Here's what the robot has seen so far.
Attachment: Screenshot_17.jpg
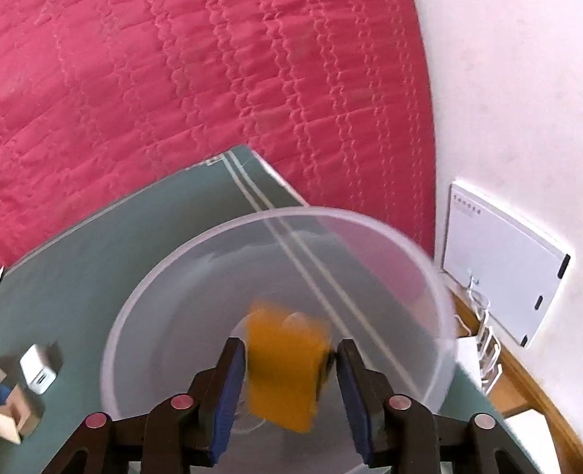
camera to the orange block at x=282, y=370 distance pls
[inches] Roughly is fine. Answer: 4
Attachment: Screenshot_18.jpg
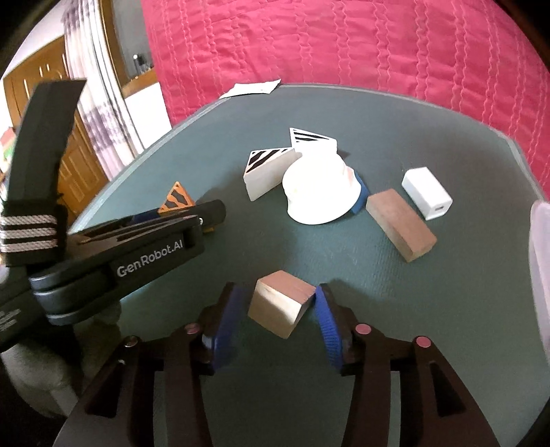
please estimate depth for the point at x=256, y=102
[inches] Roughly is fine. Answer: 15
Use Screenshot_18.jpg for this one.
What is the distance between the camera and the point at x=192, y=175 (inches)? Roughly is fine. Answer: 10
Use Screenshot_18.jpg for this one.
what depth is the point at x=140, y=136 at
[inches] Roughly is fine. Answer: 59
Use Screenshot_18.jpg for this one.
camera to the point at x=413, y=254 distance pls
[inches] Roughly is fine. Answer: 5
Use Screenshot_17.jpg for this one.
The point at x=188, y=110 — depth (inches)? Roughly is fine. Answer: 20
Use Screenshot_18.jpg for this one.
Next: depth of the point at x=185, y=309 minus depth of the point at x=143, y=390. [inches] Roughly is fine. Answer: 4
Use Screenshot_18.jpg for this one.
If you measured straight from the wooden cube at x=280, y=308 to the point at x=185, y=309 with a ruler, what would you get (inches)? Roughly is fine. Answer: 3
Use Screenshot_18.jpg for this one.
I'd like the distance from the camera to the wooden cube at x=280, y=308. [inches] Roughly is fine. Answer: 4
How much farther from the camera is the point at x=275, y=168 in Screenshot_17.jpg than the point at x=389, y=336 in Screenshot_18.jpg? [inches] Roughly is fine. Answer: 20
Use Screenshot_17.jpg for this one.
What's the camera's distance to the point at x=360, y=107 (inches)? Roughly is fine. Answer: 24
